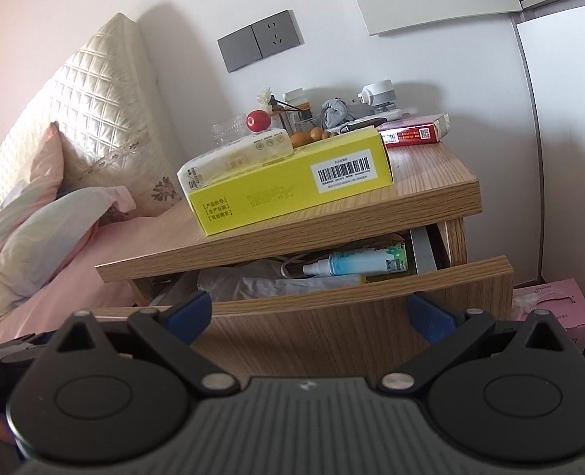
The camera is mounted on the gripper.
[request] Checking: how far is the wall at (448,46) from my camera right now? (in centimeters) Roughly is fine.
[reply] 48 cm.
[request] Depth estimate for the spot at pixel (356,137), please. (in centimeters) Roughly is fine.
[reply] 21 cm.
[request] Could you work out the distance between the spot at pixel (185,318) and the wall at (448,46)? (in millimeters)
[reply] 661 mm.
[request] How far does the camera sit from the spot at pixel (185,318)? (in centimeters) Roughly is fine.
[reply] 11 cm.
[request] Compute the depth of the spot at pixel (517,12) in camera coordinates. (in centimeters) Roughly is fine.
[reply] 37 cm.
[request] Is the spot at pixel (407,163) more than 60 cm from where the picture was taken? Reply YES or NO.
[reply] NO.
